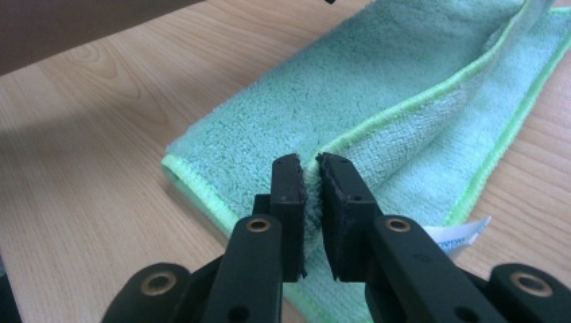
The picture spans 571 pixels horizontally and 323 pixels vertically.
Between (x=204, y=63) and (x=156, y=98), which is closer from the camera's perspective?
(x=156, y=98)

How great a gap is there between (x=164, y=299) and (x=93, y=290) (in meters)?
0.10

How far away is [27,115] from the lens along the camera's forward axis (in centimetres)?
20.2

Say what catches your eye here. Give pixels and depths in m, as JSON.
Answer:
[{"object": "cloth", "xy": [377, 88], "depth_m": 0.172}, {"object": "white label", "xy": [459, 238], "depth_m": 0.101}]

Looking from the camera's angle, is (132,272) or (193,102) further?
(193,102)

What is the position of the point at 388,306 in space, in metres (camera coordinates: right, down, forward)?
(0.021, 0.030, 0.060)

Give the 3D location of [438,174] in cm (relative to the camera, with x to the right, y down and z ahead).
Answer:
(7.2, 0.6, 13.6)

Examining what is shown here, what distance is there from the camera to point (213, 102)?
18.7 cm

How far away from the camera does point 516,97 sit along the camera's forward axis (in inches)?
6.29

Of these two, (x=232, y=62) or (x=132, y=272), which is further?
(x=232, y=62)

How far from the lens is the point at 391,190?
0.409 feet

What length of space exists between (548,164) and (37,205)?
0.824ft

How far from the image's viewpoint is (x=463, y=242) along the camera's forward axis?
103 mm

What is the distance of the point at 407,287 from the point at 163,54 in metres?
0.24

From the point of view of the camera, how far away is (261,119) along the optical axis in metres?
0.16

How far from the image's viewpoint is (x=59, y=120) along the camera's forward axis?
0.637 ft

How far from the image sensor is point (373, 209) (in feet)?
0.24
